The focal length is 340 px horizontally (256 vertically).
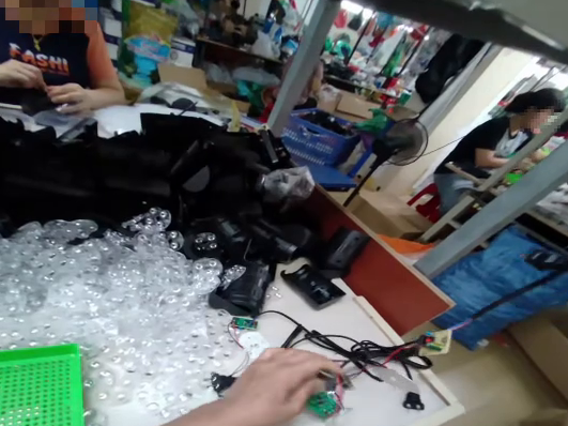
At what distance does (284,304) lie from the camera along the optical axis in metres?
0.561

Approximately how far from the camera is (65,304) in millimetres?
376

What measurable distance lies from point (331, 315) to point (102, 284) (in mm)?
378

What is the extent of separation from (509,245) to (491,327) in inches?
21.91

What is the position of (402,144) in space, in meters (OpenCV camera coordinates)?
(0.611, -0.439, 2.041)

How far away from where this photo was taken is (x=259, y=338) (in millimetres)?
463

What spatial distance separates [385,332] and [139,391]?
0.416 m

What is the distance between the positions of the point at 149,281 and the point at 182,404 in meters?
0.215

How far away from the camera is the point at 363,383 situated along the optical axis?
0.437m

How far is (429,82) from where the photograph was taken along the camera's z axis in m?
2.816

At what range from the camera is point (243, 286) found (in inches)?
20.07

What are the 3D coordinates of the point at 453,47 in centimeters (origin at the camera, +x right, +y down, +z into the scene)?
(109.4, -135.9, 280.7)

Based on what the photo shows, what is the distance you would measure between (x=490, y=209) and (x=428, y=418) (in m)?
0.409

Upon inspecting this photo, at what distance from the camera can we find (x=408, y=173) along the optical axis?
3.637m

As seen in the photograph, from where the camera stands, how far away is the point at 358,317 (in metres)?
0.586

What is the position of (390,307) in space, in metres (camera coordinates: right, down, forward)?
(0.199, 0.230, 0.611)

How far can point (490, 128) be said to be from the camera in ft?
9.391
